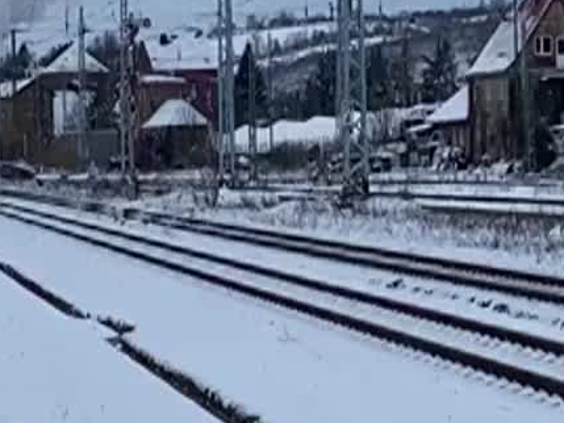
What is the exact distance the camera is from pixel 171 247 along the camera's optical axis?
37.6 metres

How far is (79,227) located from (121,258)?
537 inches

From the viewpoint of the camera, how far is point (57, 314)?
77.9 ft

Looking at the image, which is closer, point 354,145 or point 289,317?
point 289,317

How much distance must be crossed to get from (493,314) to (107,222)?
3151cm

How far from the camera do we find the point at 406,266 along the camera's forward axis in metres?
29.2

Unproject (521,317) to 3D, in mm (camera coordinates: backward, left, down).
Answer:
(-21409, -2709, 1198)

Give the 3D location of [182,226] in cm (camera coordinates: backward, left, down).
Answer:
(-4734, 255, 39)

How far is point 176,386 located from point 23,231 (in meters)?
32.8

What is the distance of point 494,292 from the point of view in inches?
968

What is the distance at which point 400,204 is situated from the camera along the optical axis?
163 feet

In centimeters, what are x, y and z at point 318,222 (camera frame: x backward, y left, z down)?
(-4427, -87, 26)

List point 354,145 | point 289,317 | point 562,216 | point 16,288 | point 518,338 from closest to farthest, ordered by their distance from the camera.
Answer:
1. point 518,338
2. point 289,317
3. point 16,288
4. point 562,216
5. point 354,145

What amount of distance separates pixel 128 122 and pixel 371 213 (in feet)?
68.8

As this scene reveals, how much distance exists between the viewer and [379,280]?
27.5 metres

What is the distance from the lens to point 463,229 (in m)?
38.2

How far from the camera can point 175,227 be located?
154ft

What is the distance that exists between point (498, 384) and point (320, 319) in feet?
20.3

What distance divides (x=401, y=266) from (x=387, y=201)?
2253cm

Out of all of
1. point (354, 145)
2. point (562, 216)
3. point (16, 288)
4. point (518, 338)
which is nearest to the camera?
point (518, 338)

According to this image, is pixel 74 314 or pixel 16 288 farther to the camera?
pixel 16 288

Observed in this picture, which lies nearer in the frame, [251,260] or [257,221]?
[251,260]

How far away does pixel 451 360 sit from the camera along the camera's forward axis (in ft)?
57.5
